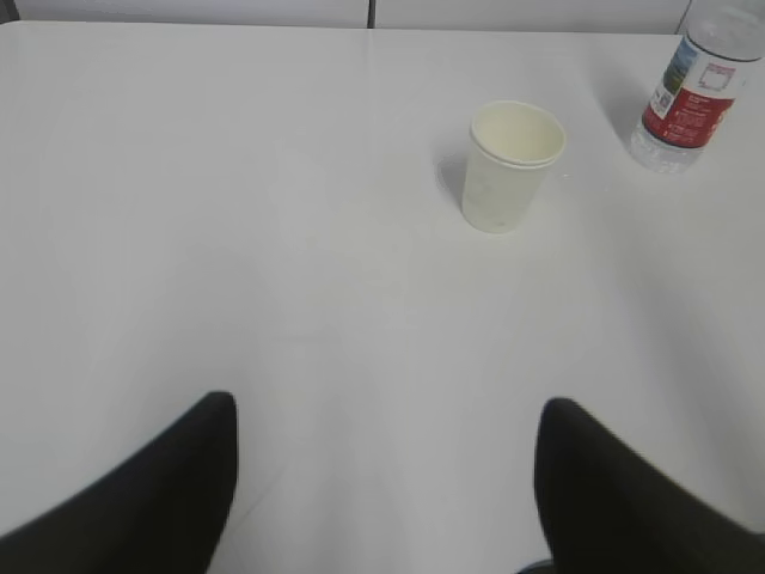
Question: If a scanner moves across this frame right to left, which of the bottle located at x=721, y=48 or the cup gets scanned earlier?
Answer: the bottle

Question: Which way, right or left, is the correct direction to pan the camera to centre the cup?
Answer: right

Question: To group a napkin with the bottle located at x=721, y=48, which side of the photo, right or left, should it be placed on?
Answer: right

